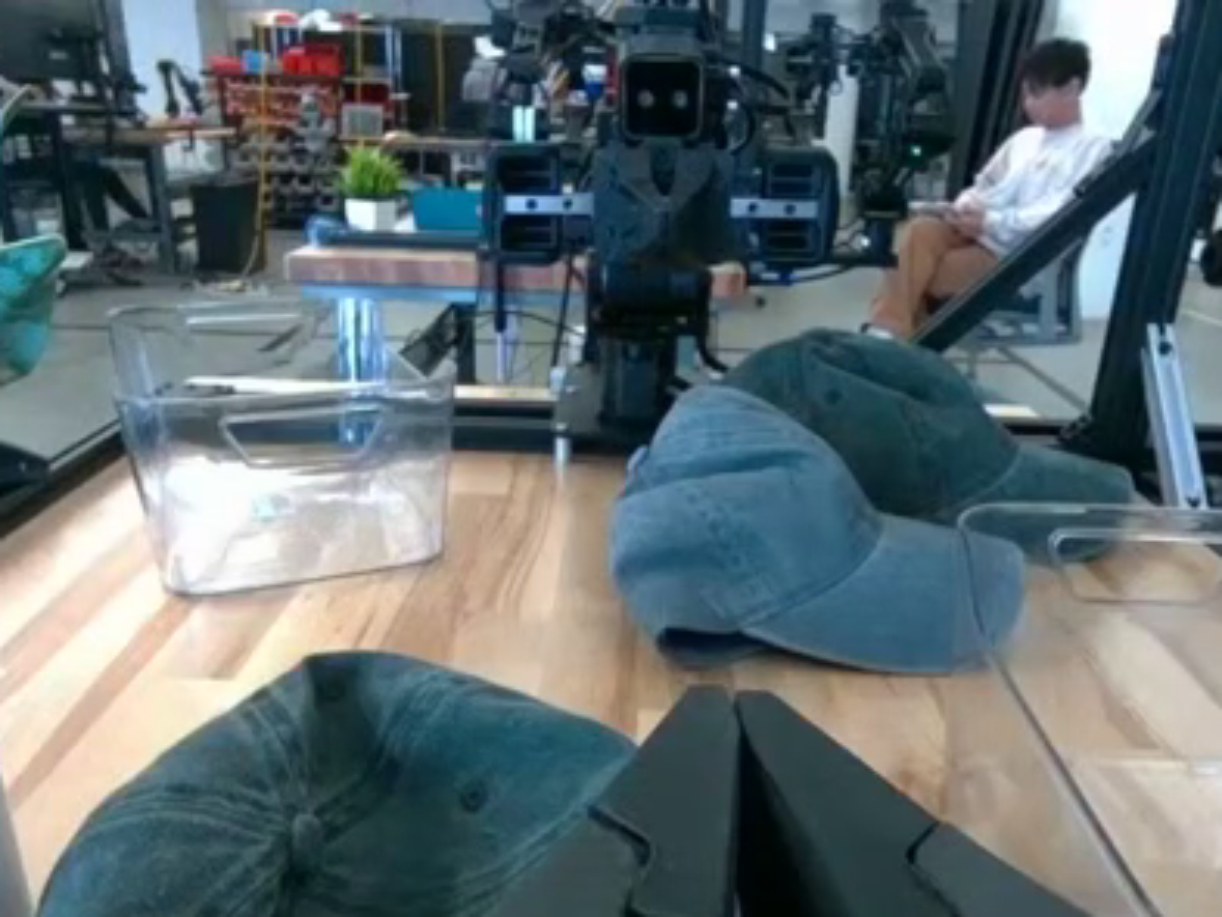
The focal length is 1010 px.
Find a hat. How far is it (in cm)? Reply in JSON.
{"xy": [757, 554], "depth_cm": 48.5}
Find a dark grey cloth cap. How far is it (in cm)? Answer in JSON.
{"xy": [875, 390], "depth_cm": 64.3}
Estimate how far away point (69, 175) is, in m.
4.446
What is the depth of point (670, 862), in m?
0.067
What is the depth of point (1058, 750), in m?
0.399
